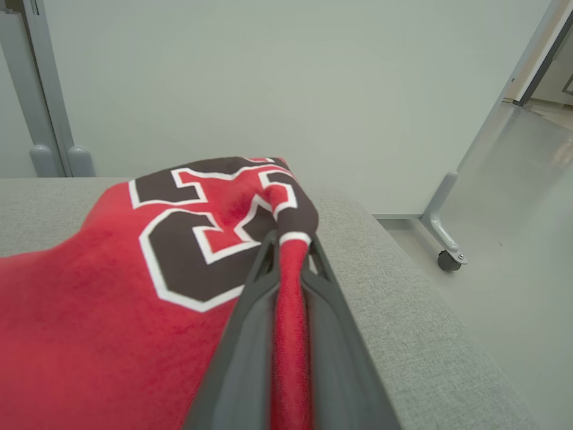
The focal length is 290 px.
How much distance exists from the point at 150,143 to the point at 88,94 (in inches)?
5.40

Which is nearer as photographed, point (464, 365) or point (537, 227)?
point (464, 365)

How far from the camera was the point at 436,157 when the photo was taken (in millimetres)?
828

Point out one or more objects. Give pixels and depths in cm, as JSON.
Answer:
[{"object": "caster", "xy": [446, 261], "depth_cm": 92.9}, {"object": "pale partition", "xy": [287, 77], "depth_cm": 60.3}]

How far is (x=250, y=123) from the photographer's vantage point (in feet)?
2.103

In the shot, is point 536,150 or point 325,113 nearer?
point 325,113

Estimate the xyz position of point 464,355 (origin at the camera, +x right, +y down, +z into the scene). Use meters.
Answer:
(0.138, 0.109, 0.227)

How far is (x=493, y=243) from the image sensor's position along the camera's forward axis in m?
1.139

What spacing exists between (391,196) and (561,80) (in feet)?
16.313

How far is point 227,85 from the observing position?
580 millimetres

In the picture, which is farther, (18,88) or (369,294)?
(18,88)

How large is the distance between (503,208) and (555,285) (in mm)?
465

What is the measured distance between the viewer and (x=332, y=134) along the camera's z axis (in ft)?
2.322

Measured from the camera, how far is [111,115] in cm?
55.7

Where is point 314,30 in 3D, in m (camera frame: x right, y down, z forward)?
(0.054, -0.355, 0.561)

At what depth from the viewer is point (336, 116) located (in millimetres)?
683

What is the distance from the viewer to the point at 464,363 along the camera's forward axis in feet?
0.728

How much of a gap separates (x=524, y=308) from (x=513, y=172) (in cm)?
117.4
